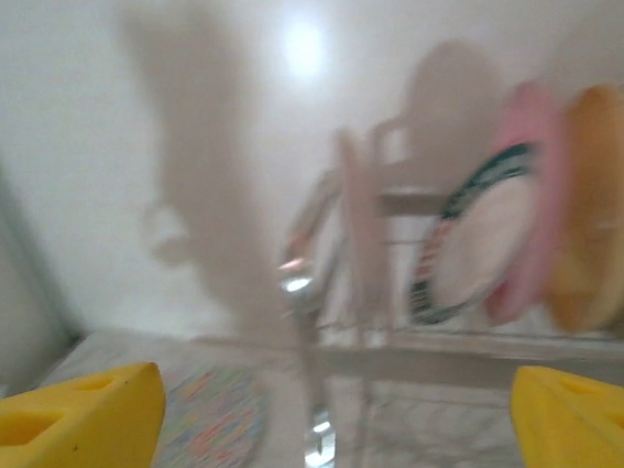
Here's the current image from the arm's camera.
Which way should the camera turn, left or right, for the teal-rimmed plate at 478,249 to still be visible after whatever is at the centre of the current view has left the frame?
right
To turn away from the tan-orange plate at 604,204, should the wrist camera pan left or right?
left
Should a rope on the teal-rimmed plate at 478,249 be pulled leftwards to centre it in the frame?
yes
